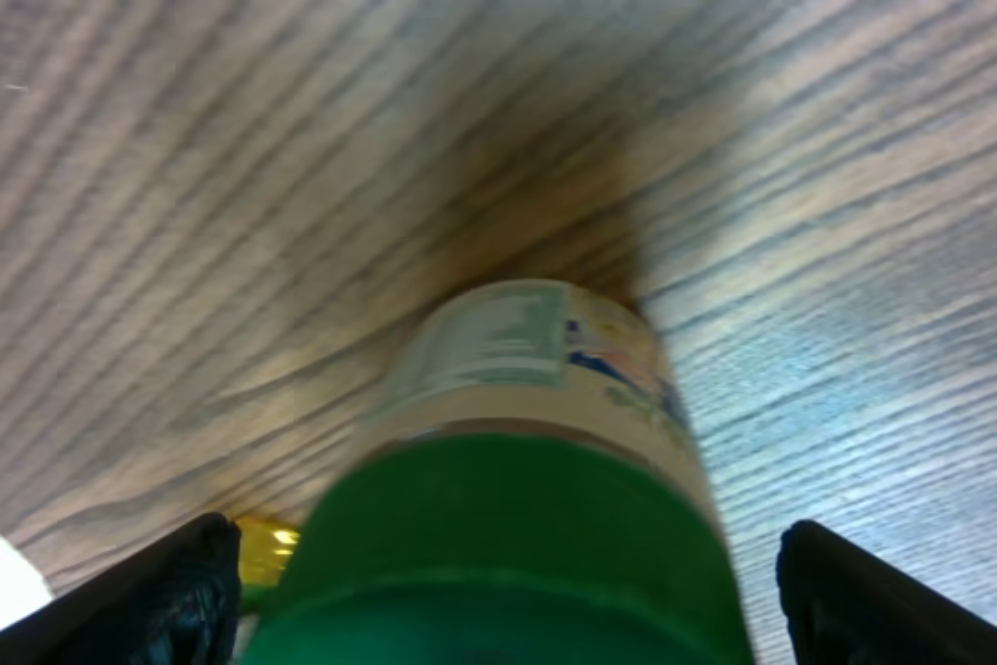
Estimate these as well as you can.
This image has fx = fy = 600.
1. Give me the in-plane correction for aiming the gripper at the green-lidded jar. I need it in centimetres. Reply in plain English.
Before approaching the green-lidded jar, the arm must first move 0.1 cm left and 2.8 cm up.
